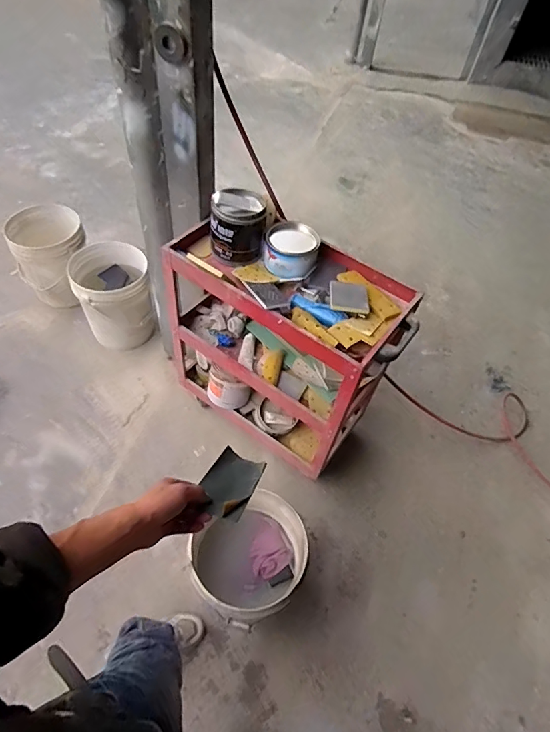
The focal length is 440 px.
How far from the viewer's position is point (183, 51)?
91.8 cm

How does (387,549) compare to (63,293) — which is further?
(63,293)

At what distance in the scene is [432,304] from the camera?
86.09 inches

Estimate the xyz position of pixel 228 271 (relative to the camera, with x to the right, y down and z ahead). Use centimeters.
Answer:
(-13.2, -26.8, 124.8)

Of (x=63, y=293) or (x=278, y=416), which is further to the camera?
(x=63, y=293)

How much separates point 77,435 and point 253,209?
106.8 centimetres

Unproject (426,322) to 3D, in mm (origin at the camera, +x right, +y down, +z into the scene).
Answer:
(725, -210, 2106)

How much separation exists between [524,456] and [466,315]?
0.773m

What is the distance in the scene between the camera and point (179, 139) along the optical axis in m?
1.100

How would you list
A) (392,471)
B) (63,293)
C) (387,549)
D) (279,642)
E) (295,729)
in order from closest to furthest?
(295,729) < (279,642) < (387,549) < (392,471) < (63,293)

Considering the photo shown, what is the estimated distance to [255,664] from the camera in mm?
1247

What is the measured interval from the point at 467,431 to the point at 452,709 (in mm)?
920

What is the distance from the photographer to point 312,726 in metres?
1.167

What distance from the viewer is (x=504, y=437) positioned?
5.649 ft

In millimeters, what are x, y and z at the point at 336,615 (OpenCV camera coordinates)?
(185, 758, 1332)

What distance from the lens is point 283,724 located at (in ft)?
3.815

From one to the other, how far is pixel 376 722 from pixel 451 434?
991 mm

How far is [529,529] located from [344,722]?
2.818 ft

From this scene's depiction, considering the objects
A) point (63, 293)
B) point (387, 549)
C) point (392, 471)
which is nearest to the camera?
point (387, 549)

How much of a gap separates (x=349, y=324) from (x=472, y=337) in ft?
4.020

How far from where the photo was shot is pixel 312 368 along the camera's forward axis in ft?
4.571

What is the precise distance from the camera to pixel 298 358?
141.1cm

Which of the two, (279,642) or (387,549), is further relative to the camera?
(387,549)
